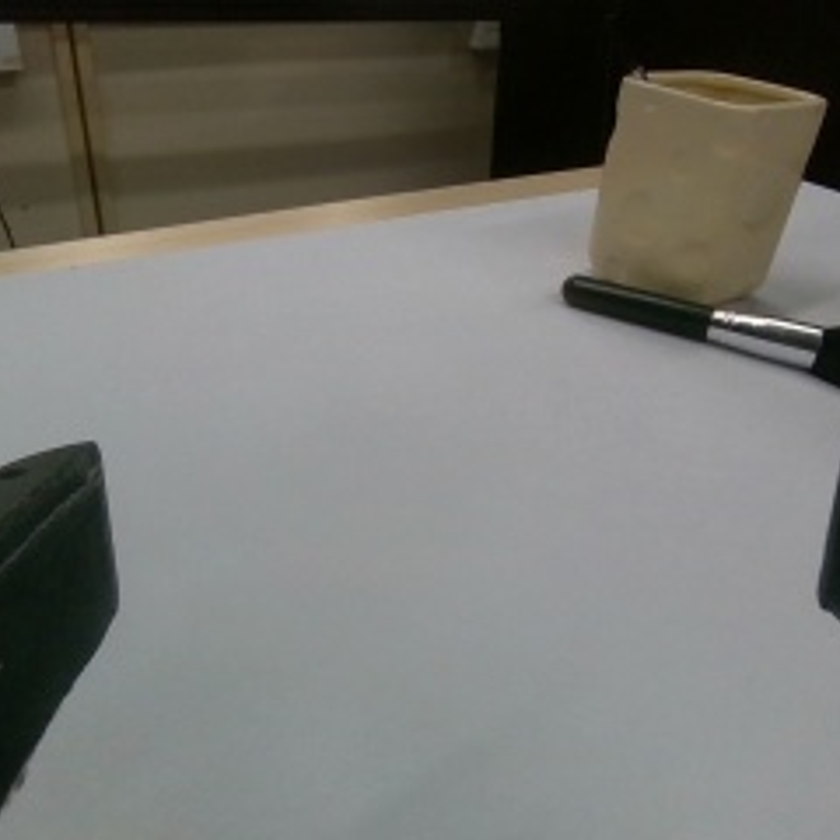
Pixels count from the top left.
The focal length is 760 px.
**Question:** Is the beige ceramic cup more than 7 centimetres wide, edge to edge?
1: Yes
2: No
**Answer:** 1

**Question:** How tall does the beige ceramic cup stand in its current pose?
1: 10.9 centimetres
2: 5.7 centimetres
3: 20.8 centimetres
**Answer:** 1

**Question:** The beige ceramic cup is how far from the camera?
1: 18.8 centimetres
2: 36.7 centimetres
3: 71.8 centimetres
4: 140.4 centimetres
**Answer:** 2

